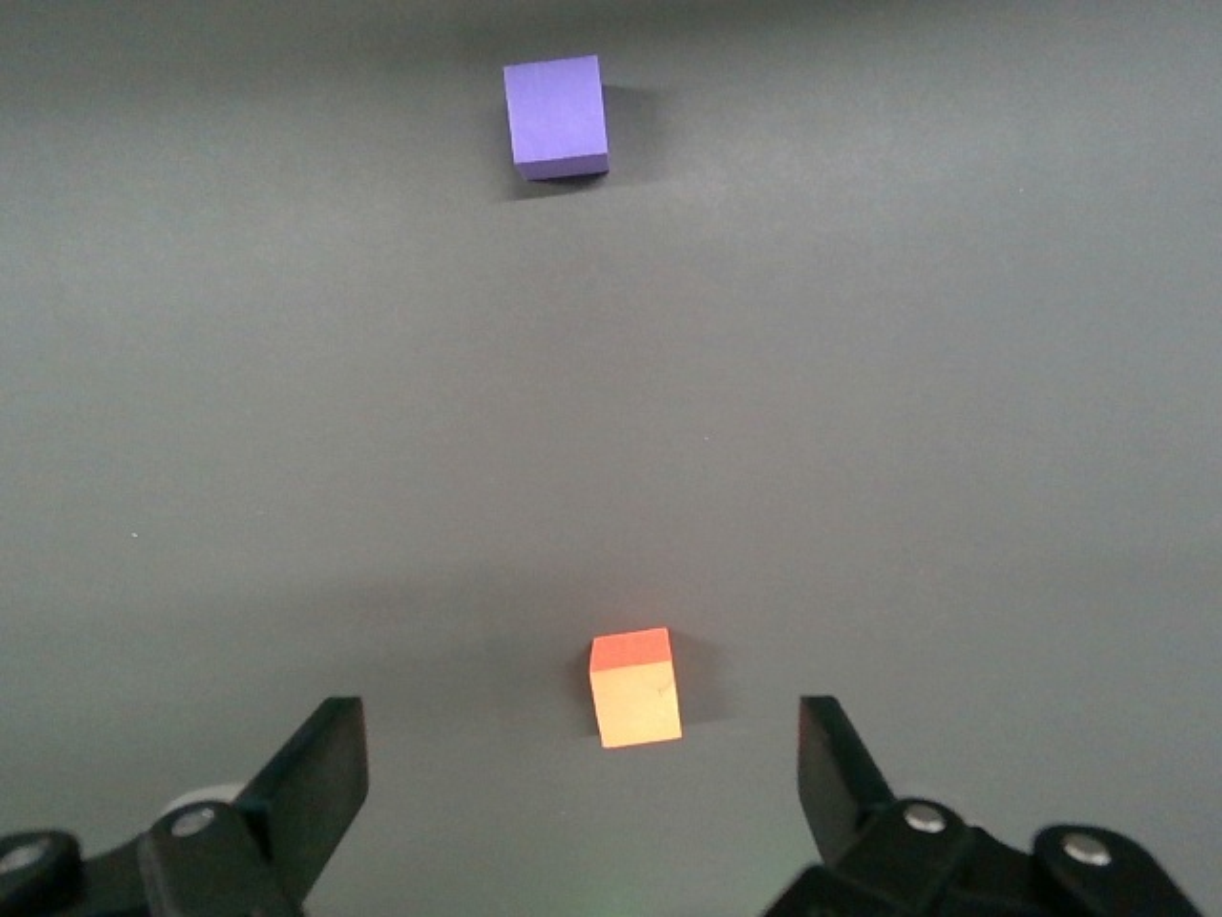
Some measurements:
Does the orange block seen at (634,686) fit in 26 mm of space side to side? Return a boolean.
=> false
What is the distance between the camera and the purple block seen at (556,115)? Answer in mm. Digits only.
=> 475
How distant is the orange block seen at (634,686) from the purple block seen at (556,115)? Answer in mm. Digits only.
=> 400
